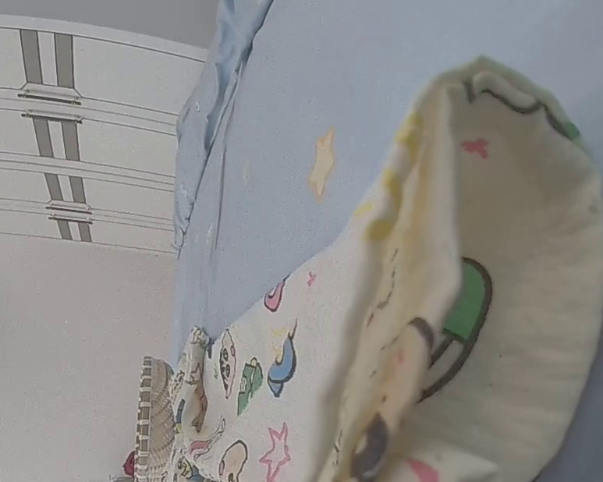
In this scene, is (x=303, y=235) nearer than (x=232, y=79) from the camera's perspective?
Yes

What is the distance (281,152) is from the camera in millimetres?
299

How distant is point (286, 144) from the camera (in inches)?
11.40

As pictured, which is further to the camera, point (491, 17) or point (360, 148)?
point (360, 148)

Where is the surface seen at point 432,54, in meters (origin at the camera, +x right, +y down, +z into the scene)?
(0.042, -0.066, 0.134)

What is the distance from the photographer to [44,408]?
2588 millimetres

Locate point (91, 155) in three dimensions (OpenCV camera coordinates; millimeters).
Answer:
(-926, -409, 1783)

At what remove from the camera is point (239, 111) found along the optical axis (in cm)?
58.0

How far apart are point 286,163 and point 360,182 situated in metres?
0.120

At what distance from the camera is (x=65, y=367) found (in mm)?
2590

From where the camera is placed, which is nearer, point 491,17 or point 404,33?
point 491,17

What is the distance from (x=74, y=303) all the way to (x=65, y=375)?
0.528 m

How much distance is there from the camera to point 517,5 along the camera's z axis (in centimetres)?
9.9

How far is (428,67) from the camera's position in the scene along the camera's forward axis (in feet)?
0.441

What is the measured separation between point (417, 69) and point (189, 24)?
1.452 metres

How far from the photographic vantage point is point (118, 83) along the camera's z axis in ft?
4.751

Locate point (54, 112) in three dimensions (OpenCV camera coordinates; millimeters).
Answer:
(-965, -542, 1536)

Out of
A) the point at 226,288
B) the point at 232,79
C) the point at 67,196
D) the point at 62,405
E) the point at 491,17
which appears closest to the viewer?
the point at 491,17

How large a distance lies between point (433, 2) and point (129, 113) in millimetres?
1661

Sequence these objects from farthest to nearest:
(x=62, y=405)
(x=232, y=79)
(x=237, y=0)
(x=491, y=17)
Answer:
(x=62, y=405)
(x=232, y=79)
(x=237, y=0)
(x=491, y=17)

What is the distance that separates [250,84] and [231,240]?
22.6 centimetres

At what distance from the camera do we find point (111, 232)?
7.803ft

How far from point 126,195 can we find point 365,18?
208.9cm
